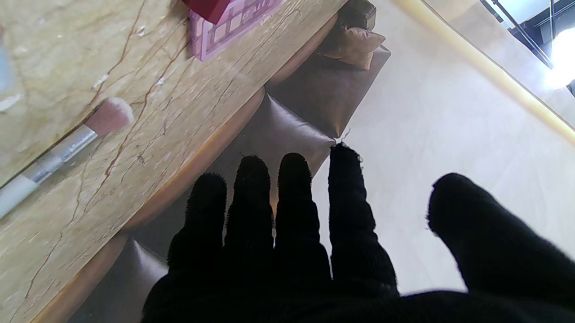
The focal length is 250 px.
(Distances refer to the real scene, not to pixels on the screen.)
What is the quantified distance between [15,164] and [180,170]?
1.088 ft

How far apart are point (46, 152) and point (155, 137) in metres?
0.121

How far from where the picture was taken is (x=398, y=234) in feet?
1.733

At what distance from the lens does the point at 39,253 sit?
0.221 m

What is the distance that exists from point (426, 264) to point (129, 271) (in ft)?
1.854

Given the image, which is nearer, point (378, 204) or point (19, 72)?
point (19, 72)

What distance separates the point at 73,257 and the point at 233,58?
12.63 inches

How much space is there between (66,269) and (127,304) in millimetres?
103

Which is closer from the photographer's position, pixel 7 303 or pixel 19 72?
pixel 19 72

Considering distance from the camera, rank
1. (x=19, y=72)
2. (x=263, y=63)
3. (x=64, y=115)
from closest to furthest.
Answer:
(x=19, y=72) → (x=64, y=115) → (x=263, y=63)

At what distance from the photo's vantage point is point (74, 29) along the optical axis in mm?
106

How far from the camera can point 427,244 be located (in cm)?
53.9

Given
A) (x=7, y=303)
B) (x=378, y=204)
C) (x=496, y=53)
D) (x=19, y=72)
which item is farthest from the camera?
(x=496, y=53)

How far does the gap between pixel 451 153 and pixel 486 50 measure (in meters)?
0.554

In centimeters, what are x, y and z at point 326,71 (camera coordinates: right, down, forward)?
(10.4, -23.9, 65.7)

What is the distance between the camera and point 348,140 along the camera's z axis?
1.920 ft

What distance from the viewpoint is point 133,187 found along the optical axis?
315 millimetres

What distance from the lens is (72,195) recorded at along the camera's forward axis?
7.97 inches

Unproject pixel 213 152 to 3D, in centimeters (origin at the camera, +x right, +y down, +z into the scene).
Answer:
(-14.8, -1.7, 48.8)

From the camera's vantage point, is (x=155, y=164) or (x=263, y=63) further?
(x=263, y=63)

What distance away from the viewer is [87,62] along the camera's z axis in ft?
0.406

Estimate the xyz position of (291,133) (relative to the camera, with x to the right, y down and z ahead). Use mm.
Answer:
(10, -61, 550)

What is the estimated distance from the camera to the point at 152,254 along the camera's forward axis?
0.399 metres
